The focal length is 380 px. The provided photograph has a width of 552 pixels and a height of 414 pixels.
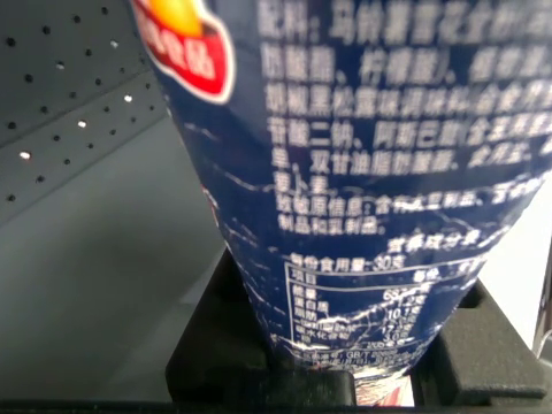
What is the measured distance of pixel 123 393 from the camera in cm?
22.5

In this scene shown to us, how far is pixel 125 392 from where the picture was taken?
0.742 ft

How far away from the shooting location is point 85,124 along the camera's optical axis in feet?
1.11

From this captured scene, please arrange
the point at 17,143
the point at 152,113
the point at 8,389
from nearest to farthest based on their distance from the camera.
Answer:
the point at 8,389
the point at 17,143
the point at 152,113

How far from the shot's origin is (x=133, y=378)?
0.23 meters

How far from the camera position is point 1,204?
29.7 cm

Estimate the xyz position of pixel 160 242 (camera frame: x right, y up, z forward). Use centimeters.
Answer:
(-9.0, -2.8, 30.3)

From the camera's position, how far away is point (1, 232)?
0.29 metres

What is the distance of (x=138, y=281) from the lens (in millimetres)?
278

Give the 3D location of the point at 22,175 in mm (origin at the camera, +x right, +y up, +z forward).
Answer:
(-196, 24, 305)

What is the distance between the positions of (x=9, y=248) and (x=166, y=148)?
0.512ft

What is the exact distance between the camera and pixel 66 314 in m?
0.26

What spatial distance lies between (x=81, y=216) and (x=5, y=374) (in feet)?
0.41

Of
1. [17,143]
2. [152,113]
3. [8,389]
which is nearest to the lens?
[8,389]

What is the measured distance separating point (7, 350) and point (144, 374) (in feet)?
0.27

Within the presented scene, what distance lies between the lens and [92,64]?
0.32 metres

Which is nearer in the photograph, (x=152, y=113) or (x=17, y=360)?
(x=17, y=360)

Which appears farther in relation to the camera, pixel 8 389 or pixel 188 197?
pixel 188 197

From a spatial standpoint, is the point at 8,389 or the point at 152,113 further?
the point at 152,113

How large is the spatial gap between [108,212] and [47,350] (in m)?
0.12

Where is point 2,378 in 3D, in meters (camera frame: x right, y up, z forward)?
(-0.157, -0.099, 0.226)

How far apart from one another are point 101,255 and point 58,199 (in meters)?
0.07

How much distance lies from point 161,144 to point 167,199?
7.9 cm
